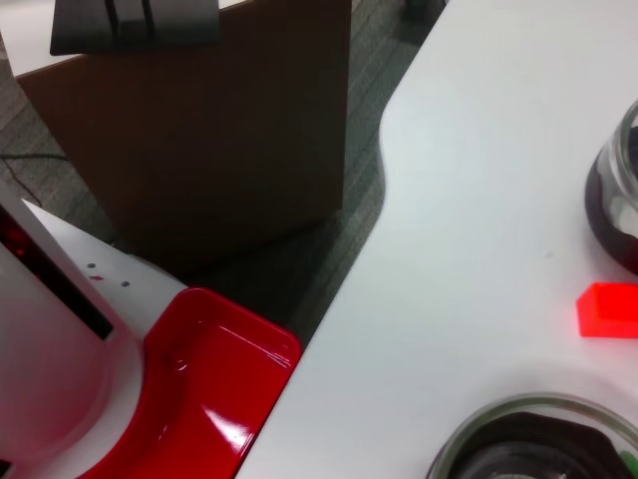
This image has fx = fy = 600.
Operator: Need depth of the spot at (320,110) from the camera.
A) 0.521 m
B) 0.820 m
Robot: B) 0.820 m
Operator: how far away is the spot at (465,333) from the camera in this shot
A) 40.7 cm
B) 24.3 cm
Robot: B) 24.3 cm
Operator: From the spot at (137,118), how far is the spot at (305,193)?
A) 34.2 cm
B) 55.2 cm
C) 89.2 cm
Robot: A) 34.2 cm
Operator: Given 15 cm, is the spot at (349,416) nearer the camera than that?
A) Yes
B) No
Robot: B) No
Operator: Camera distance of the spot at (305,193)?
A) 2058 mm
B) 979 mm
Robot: B) 979 mm
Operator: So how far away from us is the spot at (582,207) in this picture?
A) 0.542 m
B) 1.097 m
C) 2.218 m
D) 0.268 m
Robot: D) 0.268 m
